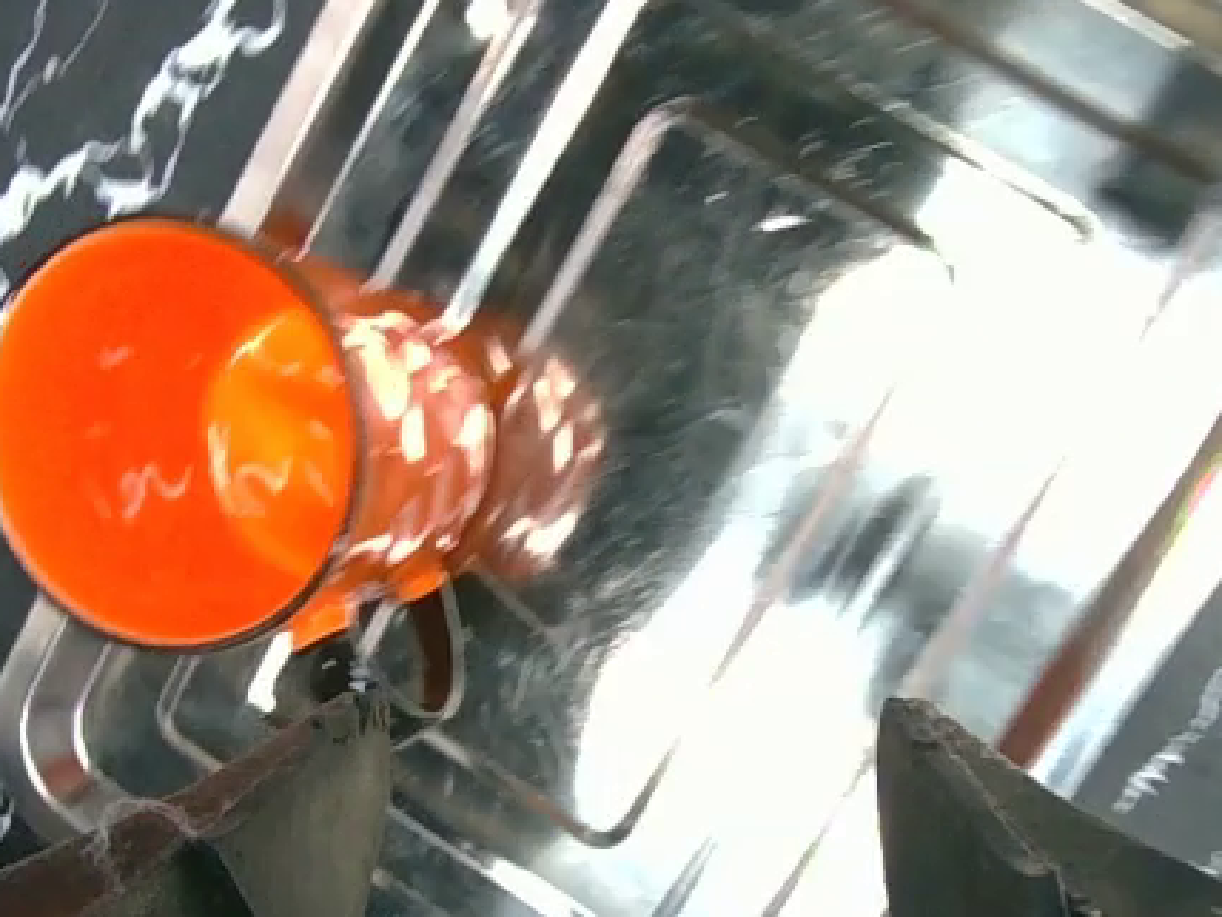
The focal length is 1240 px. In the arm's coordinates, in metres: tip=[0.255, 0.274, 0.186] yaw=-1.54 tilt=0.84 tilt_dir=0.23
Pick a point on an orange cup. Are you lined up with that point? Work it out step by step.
Orange cup: pixel (246, 420)
Where the gripper would land, going straight down: (793, 611)
Error right in the image: about -0.126 m
Error up in the image: about 0.048 m
Image right, in the arm's axes = (cos(yaw), sin(yaw)) = (cos(-1.54), sin(-1.54)) = (0.031, -1.000)
Image up, in the arm's axes = (-sin(yaw), cos(yaw)) = (1.000, 0.031)
Move = error right * image right + error up * image up = -0.126 * (0.031, -1.000) + 0.048 * (1.000, 0.031) = (0.044, 0.127) m
New position = tip + move = (0.255, 0.274) + (0.044, 0.127) = (0.299, 0.401) m
Distance to move = sqrt(0.044^2 + 0.127^2) = 0.134 m
Lined up (within 0.02 m)? 0.134 >= 0.02, so no
